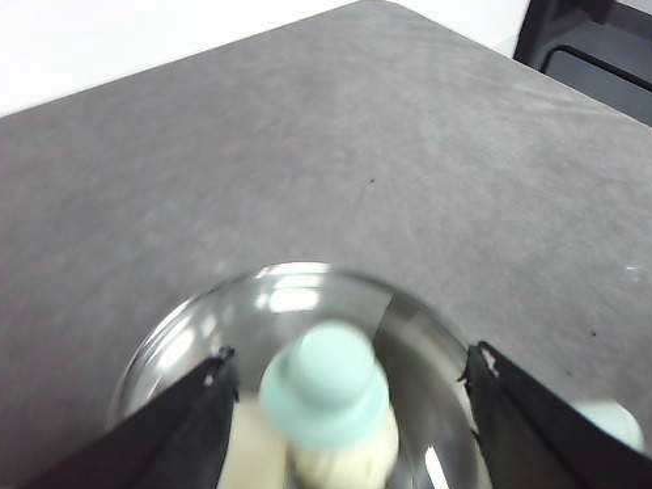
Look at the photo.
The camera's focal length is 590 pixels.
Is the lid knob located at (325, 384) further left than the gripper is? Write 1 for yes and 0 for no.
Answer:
1
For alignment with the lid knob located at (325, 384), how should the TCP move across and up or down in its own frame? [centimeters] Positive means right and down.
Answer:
[-1.1, 5.6]
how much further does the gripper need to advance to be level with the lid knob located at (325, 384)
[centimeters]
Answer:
7.1
